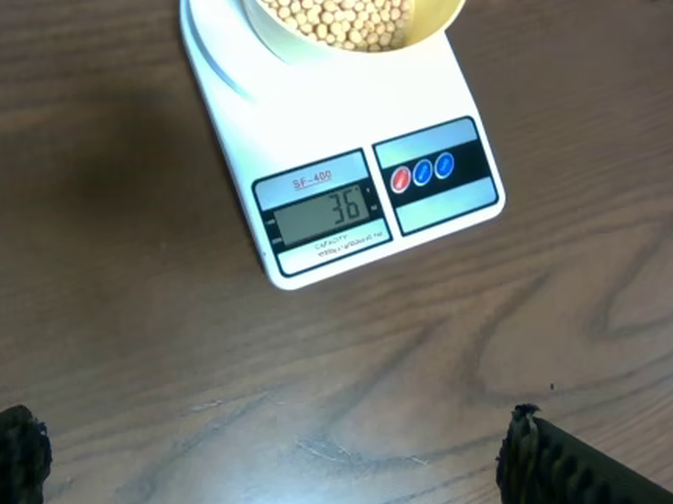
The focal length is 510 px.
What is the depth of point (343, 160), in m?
0.283
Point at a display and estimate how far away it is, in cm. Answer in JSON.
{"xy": [327, 212], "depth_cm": 28.0}
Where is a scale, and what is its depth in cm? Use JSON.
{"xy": [359, 154], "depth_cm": 28.5}
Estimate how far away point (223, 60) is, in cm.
26.7
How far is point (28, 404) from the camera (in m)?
0.258
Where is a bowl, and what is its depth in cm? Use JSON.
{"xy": [274, 36], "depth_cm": 23.8}
